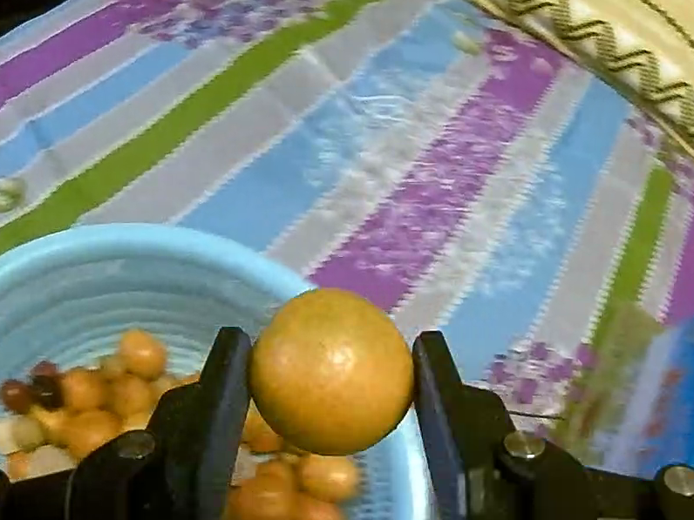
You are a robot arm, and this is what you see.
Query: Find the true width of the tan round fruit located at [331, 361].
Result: approx. 1.3 inches
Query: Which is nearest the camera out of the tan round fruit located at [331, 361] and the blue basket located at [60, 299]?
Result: the tan round fruit
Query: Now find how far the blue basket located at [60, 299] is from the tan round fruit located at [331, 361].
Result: approx. 12.6 inches
